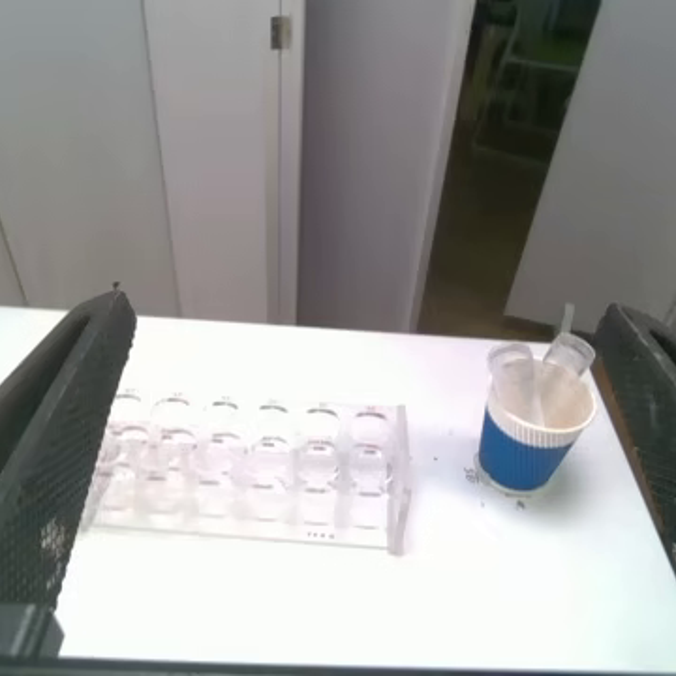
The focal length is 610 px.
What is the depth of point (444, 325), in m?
1.771
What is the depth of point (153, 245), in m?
1.416
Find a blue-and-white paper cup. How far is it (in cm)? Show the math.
Location: (521, 449)
Edges: (483, 434), (579, 434)
Apparent span = 579 − 483 = 96 px
Physical span ≈ 6.7 cm
Depth = focal length × physical span ÷ apparent span = 610 × 6.7 ÷ 96 = 42.6 cm
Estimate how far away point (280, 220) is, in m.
1.048
